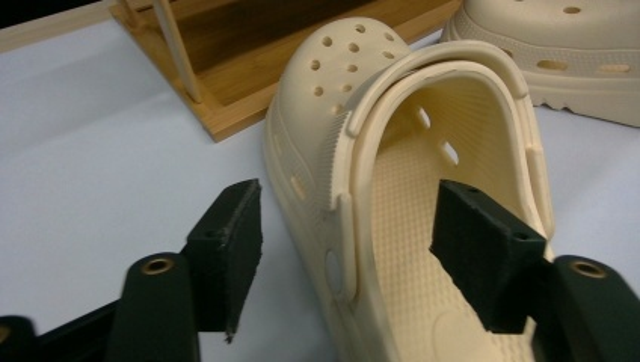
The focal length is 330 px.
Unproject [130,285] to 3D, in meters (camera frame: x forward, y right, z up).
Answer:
(0.060, -0.035, -0.019)

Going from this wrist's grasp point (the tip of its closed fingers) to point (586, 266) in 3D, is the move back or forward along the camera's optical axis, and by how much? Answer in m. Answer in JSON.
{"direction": "back", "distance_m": 0.048}

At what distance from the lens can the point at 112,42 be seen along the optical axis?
0.306 metres

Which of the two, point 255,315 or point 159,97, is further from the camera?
point 159,97

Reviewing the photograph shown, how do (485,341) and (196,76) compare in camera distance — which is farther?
(196,76)

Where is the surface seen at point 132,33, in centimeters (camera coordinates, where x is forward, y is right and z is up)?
(30.4, -17.6, 13.8)

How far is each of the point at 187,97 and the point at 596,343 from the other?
262mm

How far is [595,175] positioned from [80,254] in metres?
0.331

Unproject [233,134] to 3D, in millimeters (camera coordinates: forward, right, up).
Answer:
(239, -63, 34)

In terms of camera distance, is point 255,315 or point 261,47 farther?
point 261,47

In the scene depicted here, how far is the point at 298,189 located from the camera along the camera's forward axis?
167mm

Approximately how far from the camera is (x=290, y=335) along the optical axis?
163 mm

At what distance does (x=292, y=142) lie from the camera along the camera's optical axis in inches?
6.62

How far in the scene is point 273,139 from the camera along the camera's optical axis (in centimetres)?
19.0

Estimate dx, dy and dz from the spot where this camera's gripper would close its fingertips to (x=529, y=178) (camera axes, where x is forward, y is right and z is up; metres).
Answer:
(0.018, 0.075, 0.008)

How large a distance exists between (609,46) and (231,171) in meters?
0.272

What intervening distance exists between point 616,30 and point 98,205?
1.175 ft

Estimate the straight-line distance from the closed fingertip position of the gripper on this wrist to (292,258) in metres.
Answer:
0.085

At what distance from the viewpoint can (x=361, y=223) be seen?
9.1 cm

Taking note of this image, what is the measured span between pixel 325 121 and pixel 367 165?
0.064 metres

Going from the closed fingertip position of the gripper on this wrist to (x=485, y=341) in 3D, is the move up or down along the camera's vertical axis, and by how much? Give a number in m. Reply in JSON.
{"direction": "down", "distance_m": 0.063}

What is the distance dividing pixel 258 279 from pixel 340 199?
0.108 metres

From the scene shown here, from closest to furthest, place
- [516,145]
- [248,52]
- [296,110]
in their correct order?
1. [516,145]
2. [296,110]
3. [248,52]

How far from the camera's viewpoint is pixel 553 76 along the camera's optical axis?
24.4cm

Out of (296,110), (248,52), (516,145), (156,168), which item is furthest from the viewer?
(248,52)

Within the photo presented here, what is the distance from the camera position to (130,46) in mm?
303

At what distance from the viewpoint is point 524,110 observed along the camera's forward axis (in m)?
0.130
